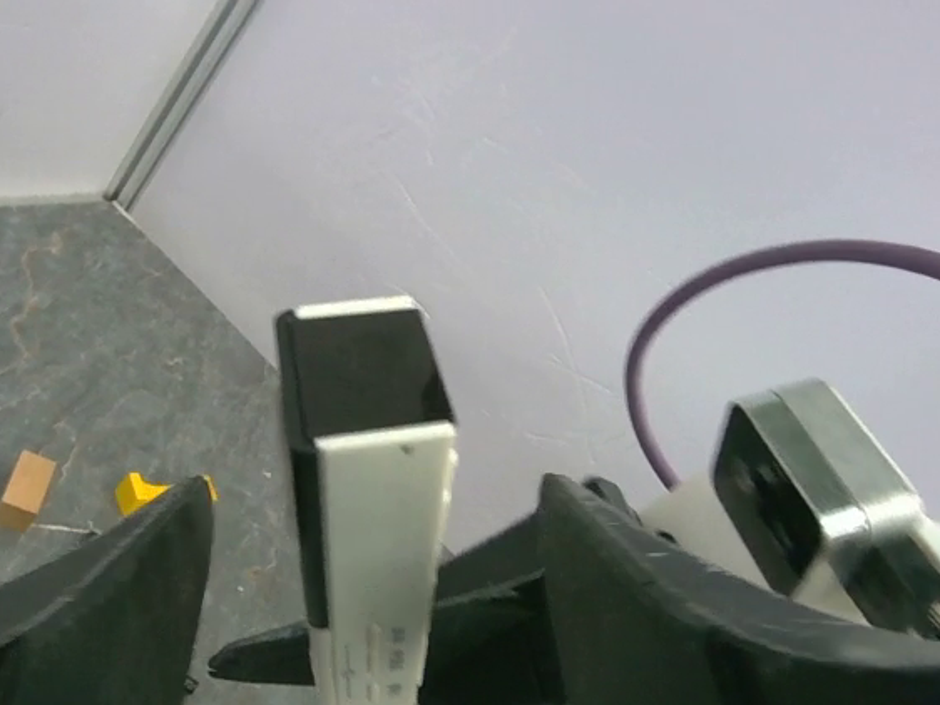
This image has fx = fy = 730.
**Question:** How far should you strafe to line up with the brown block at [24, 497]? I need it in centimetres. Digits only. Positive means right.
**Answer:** -24

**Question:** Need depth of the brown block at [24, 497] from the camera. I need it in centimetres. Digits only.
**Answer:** 49

